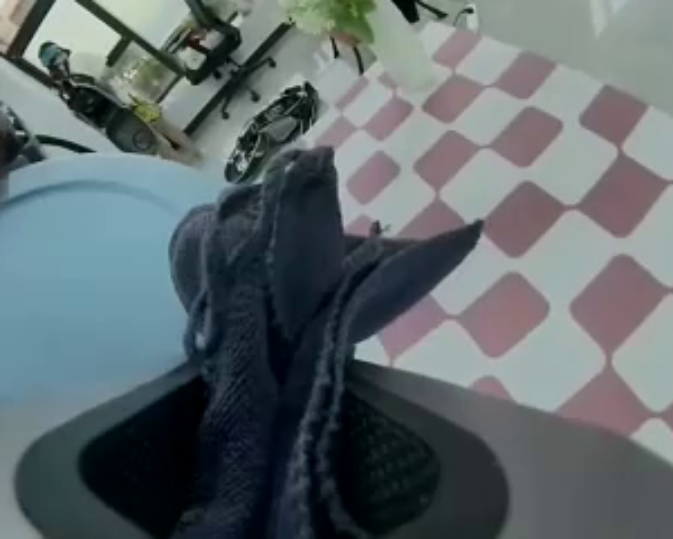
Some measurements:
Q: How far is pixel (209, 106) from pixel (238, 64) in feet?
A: 1.6
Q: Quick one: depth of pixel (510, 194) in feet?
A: 1.3
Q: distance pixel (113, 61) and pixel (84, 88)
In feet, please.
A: 4.1
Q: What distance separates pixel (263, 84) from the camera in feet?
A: 8.3
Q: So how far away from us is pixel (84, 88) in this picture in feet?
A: 5.2
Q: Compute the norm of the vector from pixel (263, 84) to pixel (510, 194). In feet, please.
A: 8.9
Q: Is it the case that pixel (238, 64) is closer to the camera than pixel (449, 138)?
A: No
